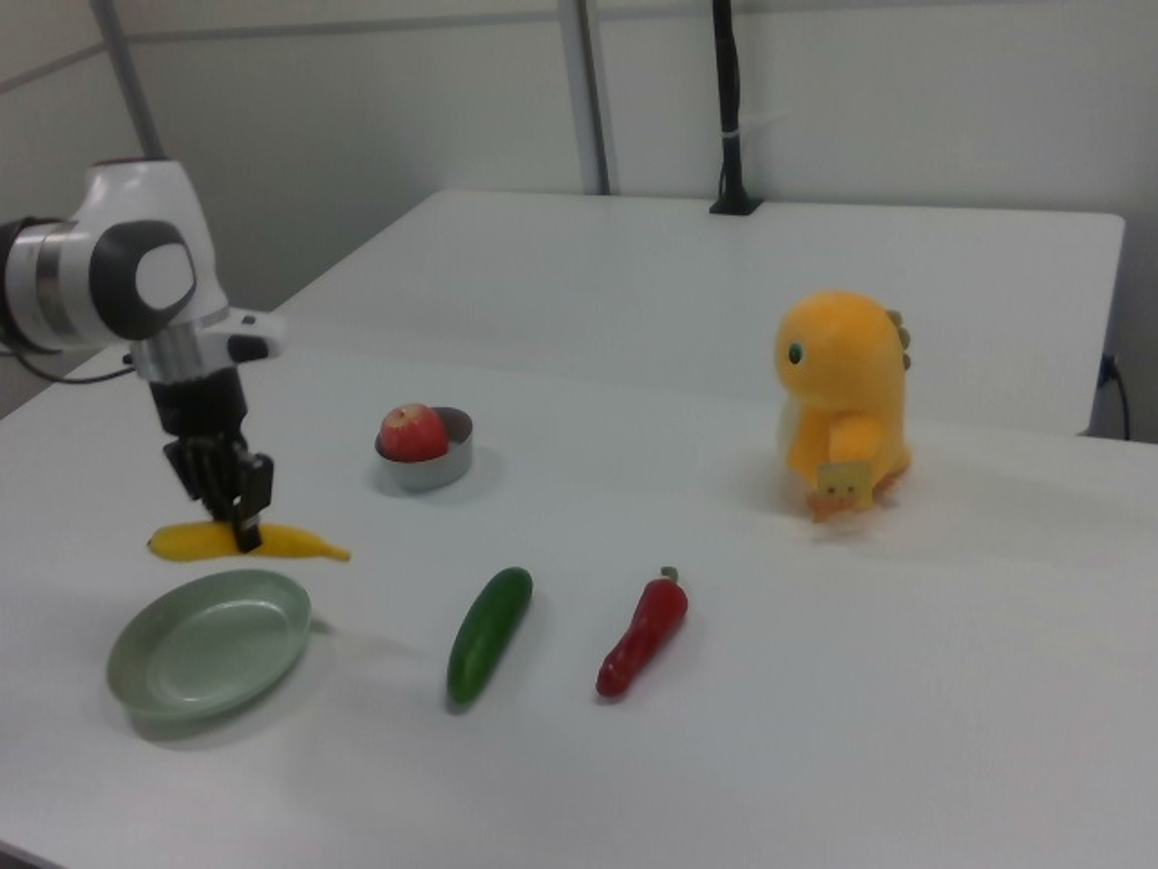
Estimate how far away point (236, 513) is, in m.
1.001
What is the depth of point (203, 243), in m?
0.917
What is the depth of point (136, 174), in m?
0.864
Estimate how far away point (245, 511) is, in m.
0.989
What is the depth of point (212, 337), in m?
0.925
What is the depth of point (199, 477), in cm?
100.6
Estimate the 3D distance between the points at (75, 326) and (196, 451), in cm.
20.6
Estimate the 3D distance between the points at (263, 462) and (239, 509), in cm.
6.2
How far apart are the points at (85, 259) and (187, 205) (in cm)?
12.2
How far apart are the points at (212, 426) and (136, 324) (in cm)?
15.1
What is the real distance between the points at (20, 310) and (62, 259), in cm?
5.2
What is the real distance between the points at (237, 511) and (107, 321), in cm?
24.6
